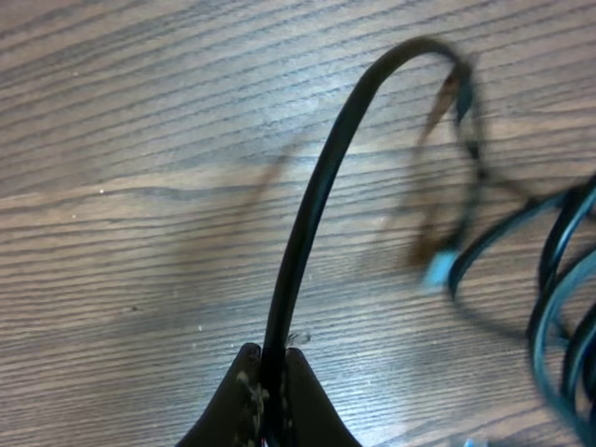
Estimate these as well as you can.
1. What's the distance to pixel x=535, y=80 from the camera position? Use inches. No need to be exact. Just the number.
8
2. What's the distance to pixel x=170, y=292 from the camera position? Use inches. No need to be exact. Just the number.
8
3. What's the distance to pixel x=448, y=24 from the camera position? Use inches. No need to be exact. Just the number.
8
4. What's the distance to pixel x=191, y=226 from the camera position? Use inches. No need to be exact. Just the number.
8
